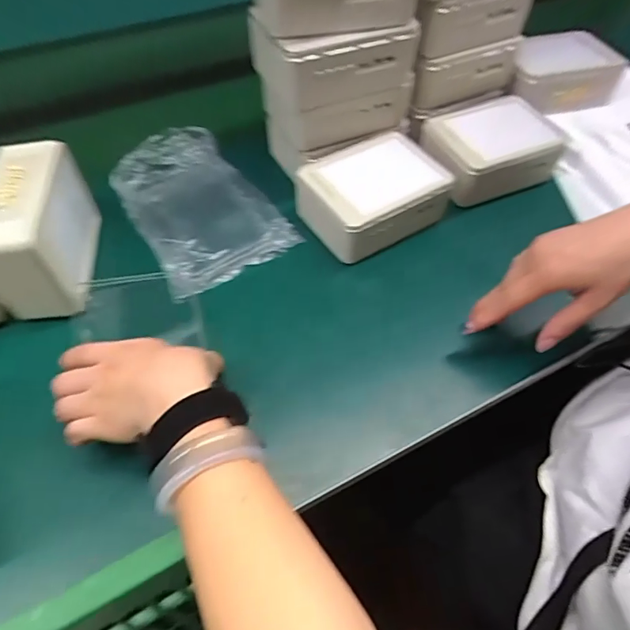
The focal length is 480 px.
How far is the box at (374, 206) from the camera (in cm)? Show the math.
Edges: (306, 225), (435, 160)
Actual span ≈ 15.4 cm
Span in the image = √((435 − 306)² + (225 − 160)²) = 144 px
Distance = focal length × actual span ÷ span in the image = 480 × 15.4 ÷ 144 = 51.3 cm
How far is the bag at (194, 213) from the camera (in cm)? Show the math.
Edges: (153, 135), (234, 278)
Actual span ≈ 18.2 cm
Span in the image = √((234 − 153)² + (278 − 135)²) = 164 px
Distance = focal length × actual span ÷ span in the image = 480 × 18.2 ÷ 164 = 53.3 cm
